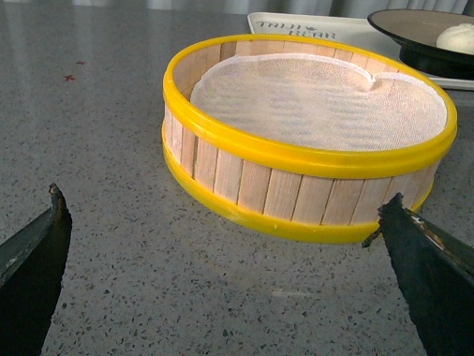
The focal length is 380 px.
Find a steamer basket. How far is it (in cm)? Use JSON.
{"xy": [307, 137], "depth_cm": 29.0}
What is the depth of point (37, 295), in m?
0.081
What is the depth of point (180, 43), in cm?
56.6
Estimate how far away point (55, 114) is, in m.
0.358
